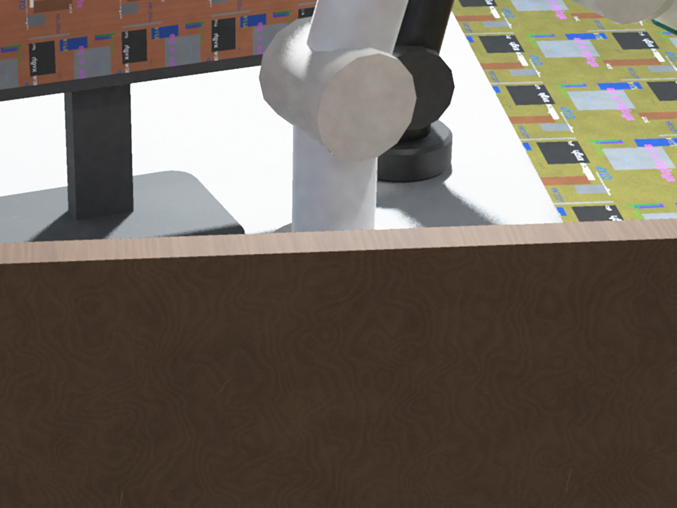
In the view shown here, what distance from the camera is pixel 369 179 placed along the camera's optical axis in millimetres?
1767

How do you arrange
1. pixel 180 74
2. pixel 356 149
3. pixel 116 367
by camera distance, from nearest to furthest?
pixel 116 367 < pixel 356 149 < pixel 180 74

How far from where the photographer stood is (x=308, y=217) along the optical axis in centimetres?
177.2

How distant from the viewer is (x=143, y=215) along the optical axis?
6.301 feet

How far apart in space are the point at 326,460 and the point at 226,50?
3.265ft

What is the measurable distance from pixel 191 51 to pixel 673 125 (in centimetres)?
236.8

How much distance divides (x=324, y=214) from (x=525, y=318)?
2.805ft

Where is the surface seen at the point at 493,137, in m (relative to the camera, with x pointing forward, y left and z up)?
(2.129, -0.158, 0.118)

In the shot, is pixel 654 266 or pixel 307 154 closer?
pixel 654 266

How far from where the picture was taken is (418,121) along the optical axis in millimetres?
2004

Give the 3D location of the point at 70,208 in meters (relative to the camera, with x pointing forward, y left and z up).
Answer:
(1.921, 0.246, 0.042)

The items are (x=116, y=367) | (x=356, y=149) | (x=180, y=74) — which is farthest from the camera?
(x=180, y=74)

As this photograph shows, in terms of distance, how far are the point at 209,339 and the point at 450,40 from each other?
1.520m

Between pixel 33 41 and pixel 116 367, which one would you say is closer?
pixel 116 367

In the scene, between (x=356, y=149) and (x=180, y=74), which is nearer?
(x=356, y=149)

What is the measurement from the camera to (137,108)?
2181mm

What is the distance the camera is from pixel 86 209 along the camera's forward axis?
1.907m

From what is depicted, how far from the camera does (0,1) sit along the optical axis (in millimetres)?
1779

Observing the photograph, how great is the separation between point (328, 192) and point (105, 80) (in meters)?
0.242

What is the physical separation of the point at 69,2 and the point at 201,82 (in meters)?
0.455

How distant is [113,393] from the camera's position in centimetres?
90.7

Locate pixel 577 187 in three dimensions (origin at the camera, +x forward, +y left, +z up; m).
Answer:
(3.829, -0.437, 0.122)

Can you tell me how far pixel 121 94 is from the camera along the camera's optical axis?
1874 millimetres
